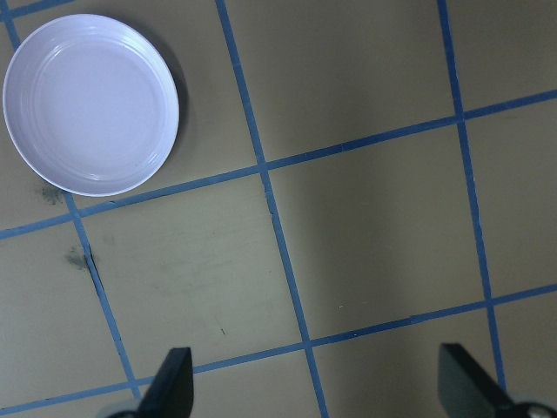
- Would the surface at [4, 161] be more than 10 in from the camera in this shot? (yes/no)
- yes
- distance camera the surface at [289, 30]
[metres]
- about 0.458 m
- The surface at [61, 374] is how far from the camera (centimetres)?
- about 53.8 cm
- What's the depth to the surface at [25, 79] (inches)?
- about 17.8 in
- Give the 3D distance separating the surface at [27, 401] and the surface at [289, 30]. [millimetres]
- about 595 mm
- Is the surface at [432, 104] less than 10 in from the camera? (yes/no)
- no
